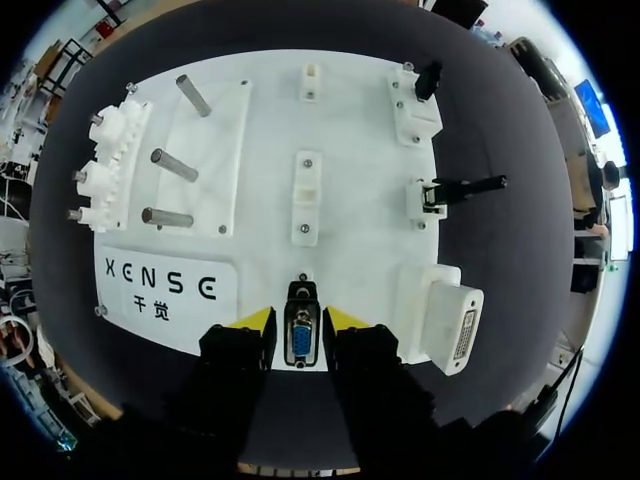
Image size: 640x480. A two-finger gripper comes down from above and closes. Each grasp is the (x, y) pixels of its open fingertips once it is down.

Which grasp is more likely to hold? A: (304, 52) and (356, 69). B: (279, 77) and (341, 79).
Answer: B

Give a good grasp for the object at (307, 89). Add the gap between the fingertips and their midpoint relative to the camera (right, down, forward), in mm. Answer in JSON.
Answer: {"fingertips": [[286, 82], [334, 84]], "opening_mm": 36, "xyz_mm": [2, -111, 127]}

